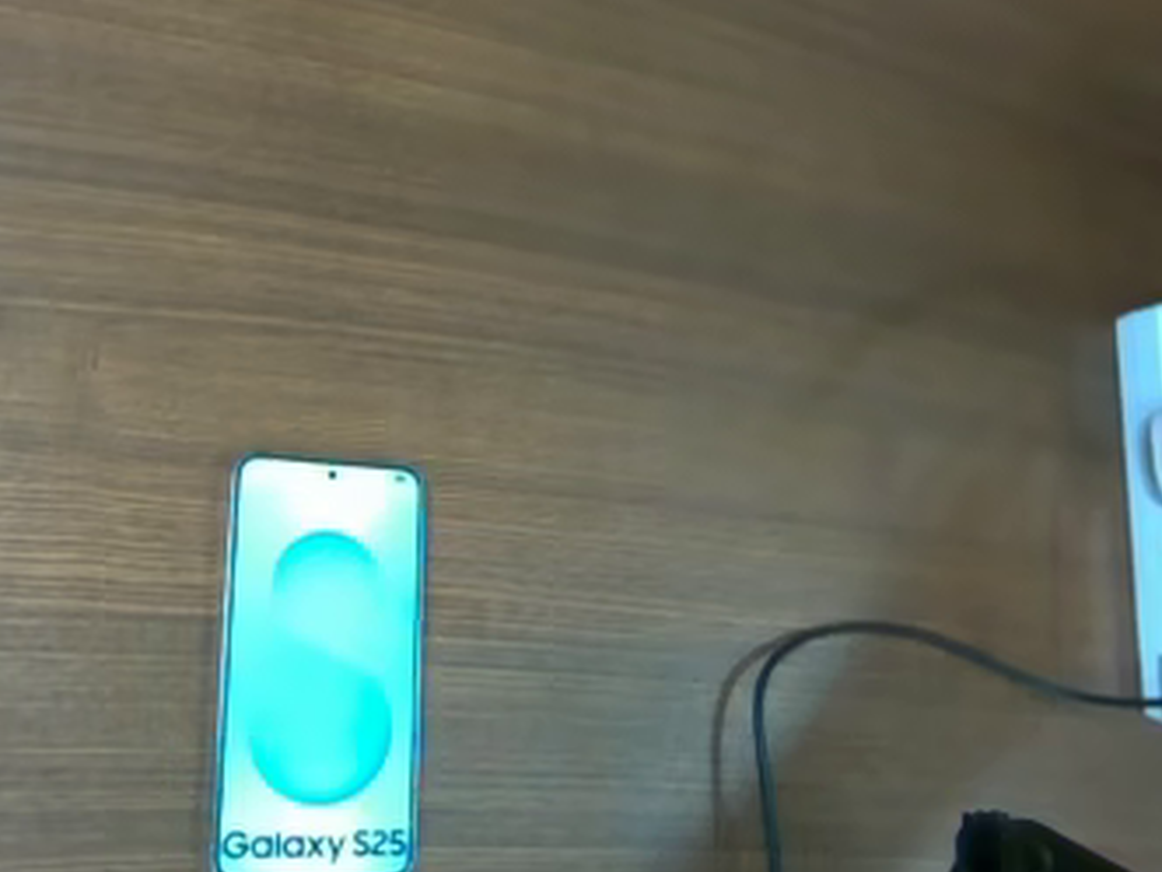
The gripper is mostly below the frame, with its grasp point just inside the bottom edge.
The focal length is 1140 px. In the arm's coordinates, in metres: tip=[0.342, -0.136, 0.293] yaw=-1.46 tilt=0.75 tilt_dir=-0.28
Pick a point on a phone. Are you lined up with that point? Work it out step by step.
Phone: pixel (320, 698)
Going straight down, the gripper lands at: (129, 758)
Gap right in the image ≈ 0.064 m
Gap up in the image ≈ 0.020 m
Image right, in the arm's axes = (cos(yaw), sin(yaw)) = (cos(-1.46), sin(-1.46)) = (0.111, -0.994)
Image up, in the arm's axes = (-sin(yaw), cos(yaw)) = (0.994, 0.111)
Move = gap right × image right + gap up × image up = 0.064 × (0.111, -0.994) + 0.020 × (0.994, 0.111) = (0.027, -0.061) m
Target = tip + move = (0.342, -0.136) + (0.027, -0.061) = (0.369, -0.197) m
Distance to move = √(0.027² + (-0.061)²) = 0.067 m
Lined up (within 0.02 m)? 0.067 ≥ 0.02, so no
